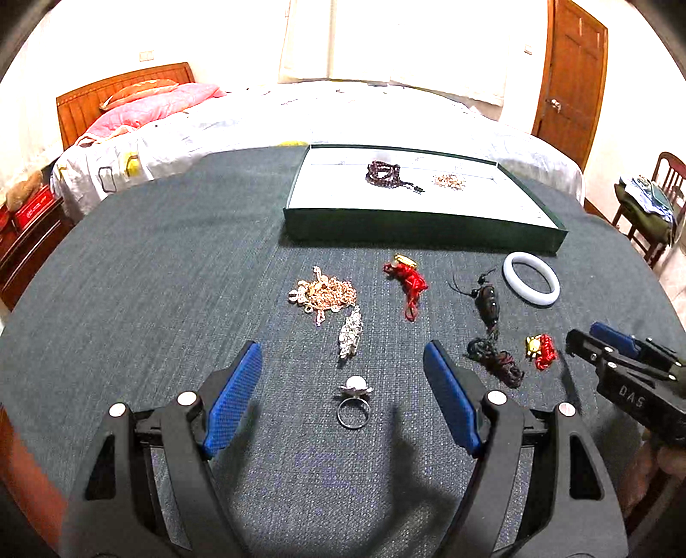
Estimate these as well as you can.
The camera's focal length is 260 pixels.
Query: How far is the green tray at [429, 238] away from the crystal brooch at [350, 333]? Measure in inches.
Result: Best guess: 5.1 inches.
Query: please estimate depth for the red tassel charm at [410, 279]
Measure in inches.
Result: Close to 7.9 inches.
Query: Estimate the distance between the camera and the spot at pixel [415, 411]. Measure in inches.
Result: Roughly 5.3 inches from the viewpoint.
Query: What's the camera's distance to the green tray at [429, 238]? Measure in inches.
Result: Maybe 9.5 inches.
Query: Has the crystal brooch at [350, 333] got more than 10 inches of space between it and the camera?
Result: no
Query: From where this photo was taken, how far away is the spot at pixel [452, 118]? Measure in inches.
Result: Around 19.4 inches.
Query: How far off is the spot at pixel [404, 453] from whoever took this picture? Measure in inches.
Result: I'd estimate 4.6 inches.
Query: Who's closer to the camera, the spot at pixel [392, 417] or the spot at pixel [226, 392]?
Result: Going with the spot at pixel [226, 392].
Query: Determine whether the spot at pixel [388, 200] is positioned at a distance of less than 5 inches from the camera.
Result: no
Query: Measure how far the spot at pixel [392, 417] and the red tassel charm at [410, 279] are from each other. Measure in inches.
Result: Straight line: 4.1 inches.
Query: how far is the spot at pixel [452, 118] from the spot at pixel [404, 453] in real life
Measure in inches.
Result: Somewhere around 25.0 inches.
